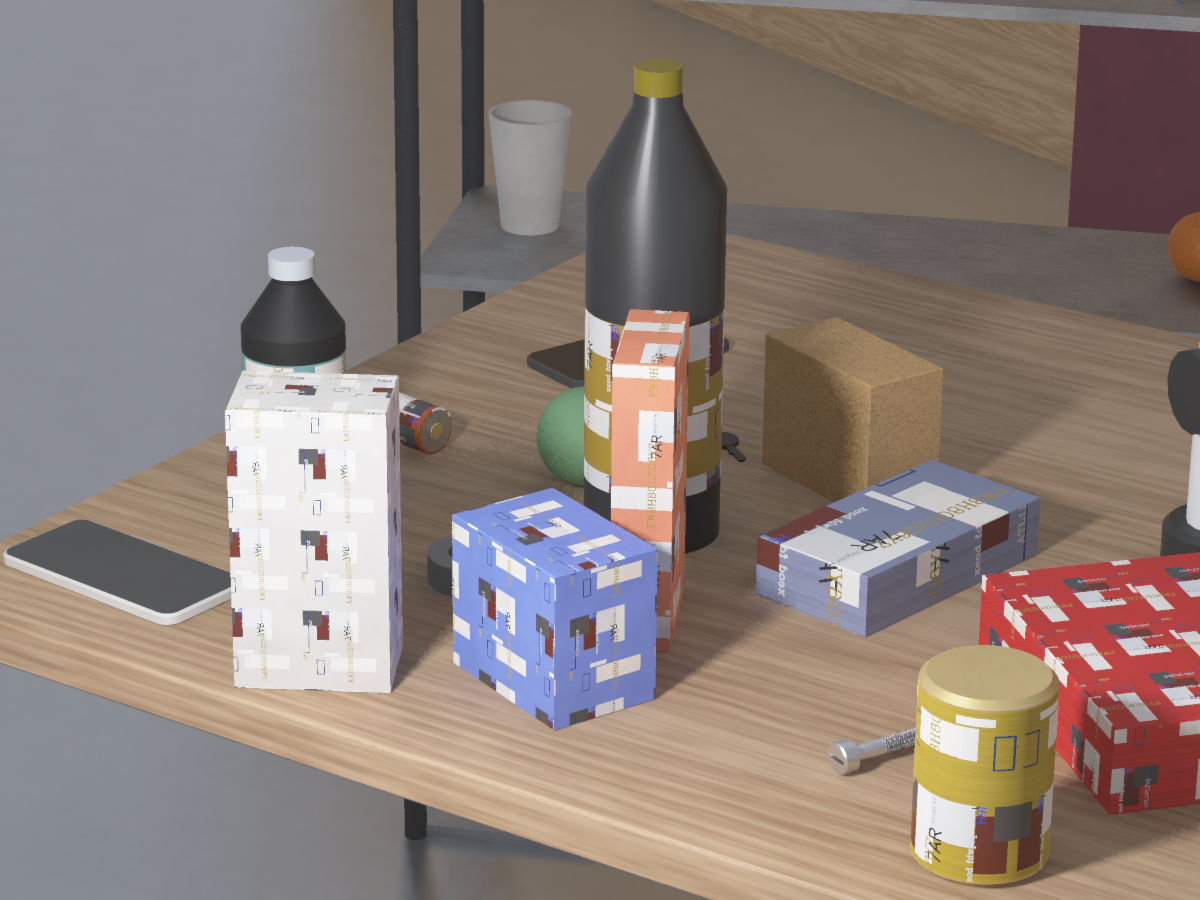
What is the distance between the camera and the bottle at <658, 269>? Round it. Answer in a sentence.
From the viewpoint of this photo, the bottle at <658, 269> is 220 centimeters away.

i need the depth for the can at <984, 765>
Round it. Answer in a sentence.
In camera coordinates, the can at <984, 765> has a depth of 186 centimeters.

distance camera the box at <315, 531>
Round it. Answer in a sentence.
The box at <315, 531> is at a depth of 206 centimeters.

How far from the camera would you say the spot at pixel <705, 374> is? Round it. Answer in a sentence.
The camera sees the spot at pixel <705, 374> at a depth of 224 centimeters.

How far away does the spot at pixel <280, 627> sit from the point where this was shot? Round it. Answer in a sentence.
From where the picture was taken, the spot at pixel <280, 627> is about 208 centimeters away.

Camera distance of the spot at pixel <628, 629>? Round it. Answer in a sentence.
The spot at pixel <628, 629> sits 206 centimeters from the camera.

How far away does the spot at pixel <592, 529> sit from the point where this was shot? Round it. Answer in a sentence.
From where the picture was taken, the spot at pixel <592, 529> is about 208 centimeters away.

